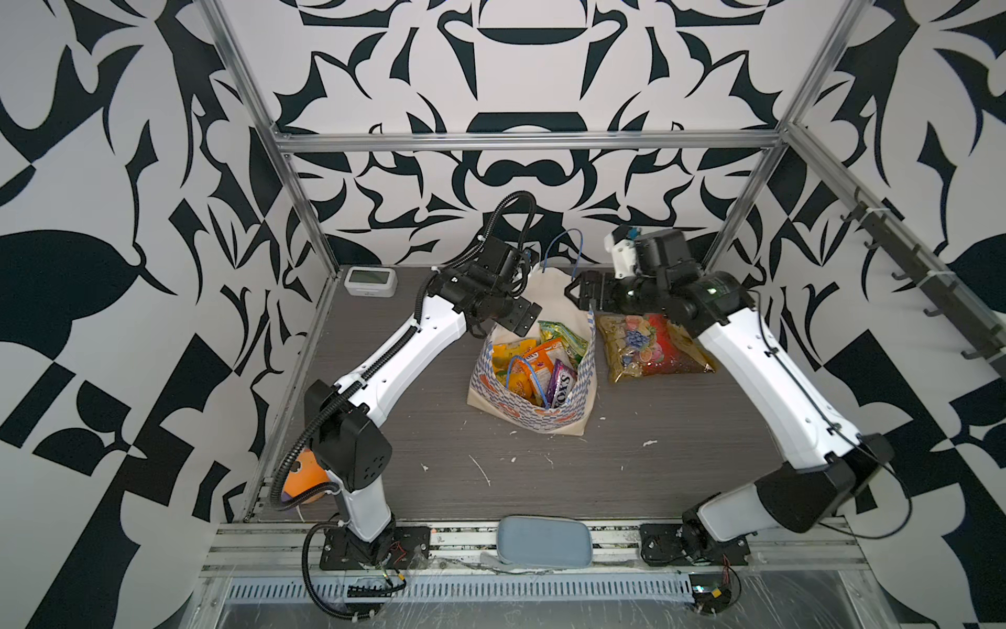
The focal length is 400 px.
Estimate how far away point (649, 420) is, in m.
0.935
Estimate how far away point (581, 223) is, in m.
1.146
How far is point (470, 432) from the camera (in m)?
0.906
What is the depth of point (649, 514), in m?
0.795
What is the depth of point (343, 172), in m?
1.018
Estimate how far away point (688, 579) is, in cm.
72.4
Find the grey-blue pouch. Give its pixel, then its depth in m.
(524, 542), 0.733 m
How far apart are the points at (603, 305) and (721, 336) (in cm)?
19.6
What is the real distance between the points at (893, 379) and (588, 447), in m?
0.556
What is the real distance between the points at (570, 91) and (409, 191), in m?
0.478
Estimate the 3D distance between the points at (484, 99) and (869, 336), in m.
0.901
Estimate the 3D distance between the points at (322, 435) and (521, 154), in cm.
79.4
